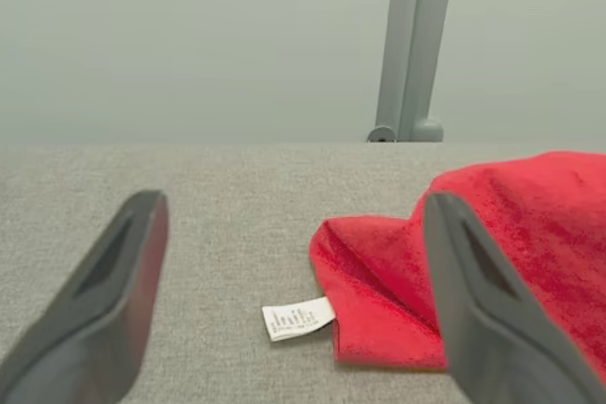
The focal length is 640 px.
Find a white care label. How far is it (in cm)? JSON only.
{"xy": [291, 320], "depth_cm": 28.9}
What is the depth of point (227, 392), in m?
0.263
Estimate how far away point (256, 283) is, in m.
0.315
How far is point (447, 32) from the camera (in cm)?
72.5
